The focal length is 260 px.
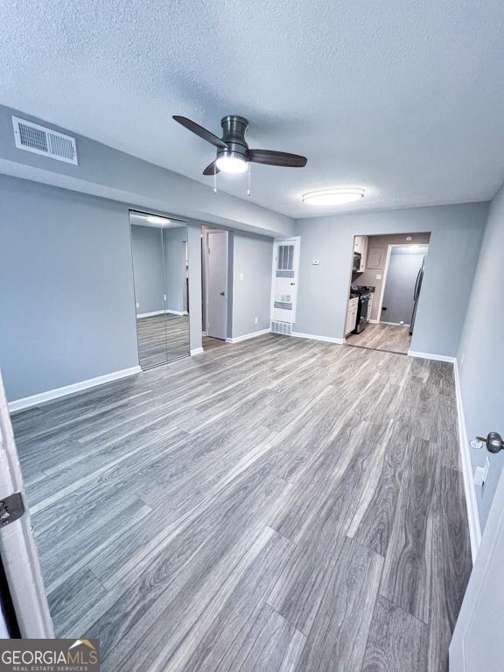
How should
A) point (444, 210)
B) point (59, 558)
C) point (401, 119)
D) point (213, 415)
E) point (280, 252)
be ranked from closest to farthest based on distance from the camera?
1. point (59, 558)
2. point (401, 119)
3. point (213, 415)
4. point (444, 210)
5. point (280, 252)

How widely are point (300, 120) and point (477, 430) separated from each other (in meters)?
2.67

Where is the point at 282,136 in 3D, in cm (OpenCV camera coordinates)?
(26, -173, 228)

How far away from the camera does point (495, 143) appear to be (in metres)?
2.21

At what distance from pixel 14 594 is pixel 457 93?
303cm

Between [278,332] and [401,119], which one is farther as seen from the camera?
[278,332]

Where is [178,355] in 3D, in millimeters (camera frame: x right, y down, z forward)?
(-1226, 330, 4406)

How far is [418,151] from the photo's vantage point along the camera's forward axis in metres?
2.42

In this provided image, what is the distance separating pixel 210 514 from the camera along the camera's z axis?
1.63m

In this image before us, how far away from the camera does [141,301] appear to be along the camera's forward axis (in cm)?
368

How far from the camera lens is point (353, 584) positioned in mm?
1273

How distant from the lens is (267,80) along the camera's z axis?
1608mm

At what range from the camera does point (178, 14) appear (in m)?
1.23

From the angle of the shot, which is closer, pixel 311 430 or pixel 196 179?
pixel 311 430

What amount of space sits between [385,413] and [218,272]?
12.6ft

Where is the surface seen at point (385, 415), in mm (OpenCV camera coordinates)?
(1433, 850, 2818)

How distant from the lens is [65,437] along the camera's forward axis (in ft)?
7.53

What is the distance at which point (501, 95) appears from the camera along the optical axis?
1648 mm

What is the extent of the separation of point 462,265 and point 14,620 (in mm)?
5599

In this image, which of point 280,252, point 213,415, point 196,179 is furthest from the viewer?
point 280,252

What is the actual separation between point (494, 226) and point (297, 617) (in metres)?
4.13

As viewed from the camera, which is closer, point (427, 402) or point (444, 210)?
point (427, 402)

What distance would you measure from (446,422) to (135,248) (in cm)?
421
